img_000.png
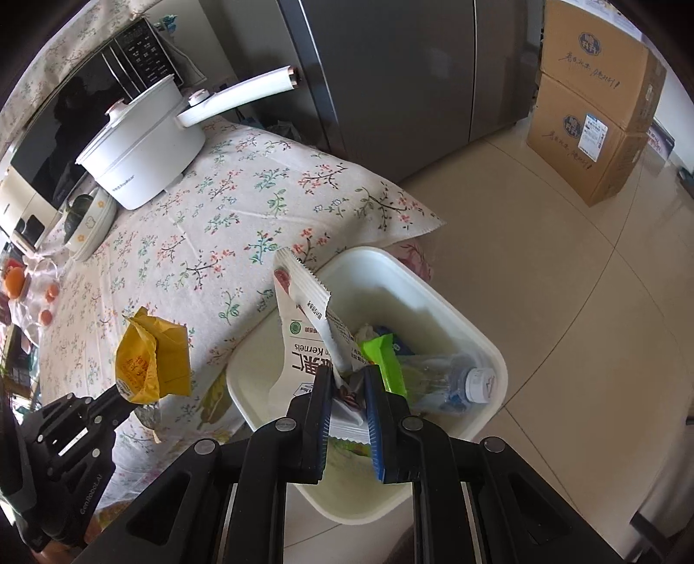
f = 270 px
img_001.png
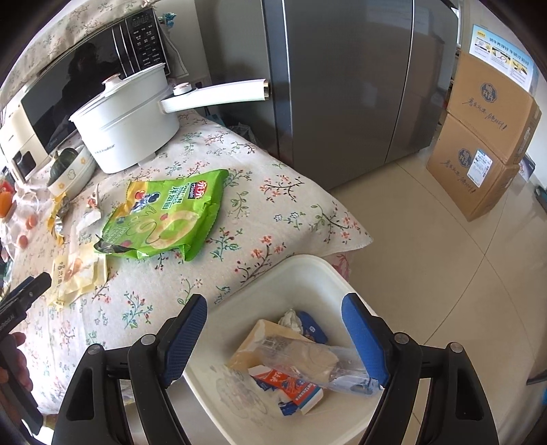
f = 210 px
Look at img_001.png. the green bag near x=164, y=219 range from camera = 24.0 cm
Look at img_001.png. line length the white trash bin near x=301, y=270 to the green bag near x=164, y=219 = 18.9 cm
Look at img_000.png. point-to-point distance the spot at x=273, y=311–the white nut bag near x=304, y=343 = 13.5 cm
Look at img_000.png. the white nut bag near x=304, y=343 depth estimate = 13.9 cm
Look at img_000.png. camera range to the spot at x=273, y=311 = 26.2 cm
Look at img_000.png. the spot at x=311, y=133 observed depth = 50.1 cm
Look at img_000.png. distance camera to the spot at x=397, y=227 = 28.8 cm
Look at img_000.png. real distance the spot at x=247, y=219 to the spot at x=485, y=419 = 31.4 cm
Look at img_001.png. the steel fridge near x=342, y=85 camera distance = 34.4 cm
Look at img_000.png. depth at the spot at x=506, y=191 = 59.1 cm
